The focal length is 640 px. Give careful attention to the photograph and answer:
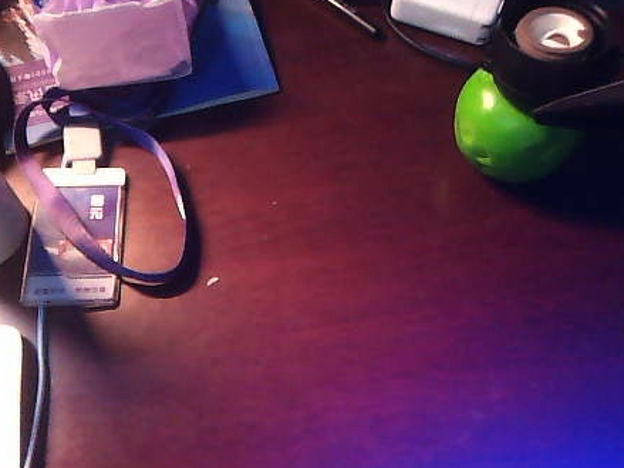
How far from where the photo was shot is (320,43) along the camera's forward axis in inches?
20.52

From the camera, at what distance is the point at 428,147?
47.1 cm

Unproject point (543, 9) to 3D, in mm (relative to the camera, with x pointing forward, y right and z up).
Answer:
(383, 131, 127)

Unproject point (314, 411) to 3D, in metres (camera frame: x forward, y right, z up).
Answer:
(0.375, 0.002, -0.104)

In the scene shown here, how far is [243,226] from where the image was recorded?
0.436 meters

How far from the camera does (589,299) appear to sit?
0.414m

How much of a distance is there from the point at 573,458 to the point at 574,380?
4.6cm

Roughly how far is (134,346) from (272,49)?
26.2 cm

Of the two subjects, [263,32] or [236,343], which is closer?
[236,343]

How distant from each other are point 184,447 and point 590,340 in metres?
0.250

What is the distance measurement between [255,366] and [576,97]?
0.236 meters

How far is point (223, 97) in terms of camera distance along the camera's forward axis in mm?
486

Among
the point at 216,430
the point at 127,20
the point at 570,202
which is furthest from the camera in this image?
the point at 570,202

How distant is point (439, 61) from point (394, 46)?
38mm

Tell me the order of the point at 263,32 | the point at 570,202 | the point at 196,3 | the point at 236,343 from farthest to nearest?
1. the point at 263,32
2. the point at 196,3
3. the point at 570,202
4. the point at 236,343

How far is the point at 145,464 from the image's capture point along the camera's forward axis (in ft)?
1.173

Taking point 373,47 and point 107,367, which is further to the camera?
point 373,47

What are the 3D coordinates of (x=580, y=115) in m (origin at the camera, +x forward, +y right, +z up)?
(0.368, 0.146, 0.064)

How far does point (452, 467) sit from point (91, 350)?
224 millimetres

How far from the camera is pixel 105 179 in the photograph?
448 mm

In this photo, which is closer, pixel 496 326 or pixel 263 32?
pixel 496 326

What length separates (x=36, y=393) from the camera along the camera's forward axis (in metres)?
0.373

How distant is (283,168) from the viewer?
18.15 inches
